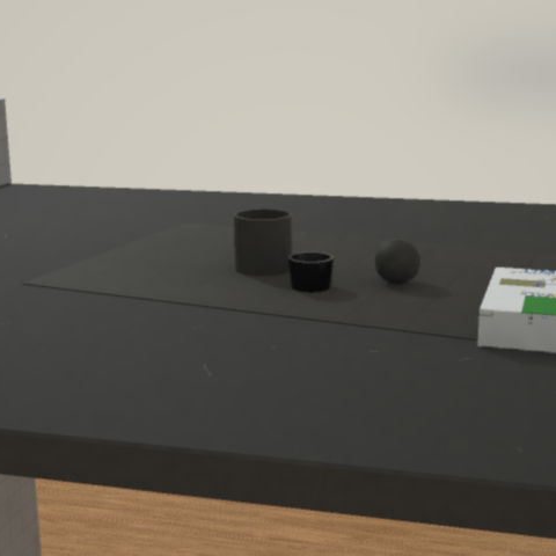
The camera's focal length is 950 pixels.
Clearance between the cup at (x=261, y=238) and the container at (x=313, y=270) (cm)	3
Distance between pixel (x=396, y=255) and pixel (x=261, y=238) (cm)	12
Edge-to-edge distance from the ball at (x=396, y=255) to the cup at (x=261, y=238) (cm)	8
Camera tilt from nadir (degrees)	75
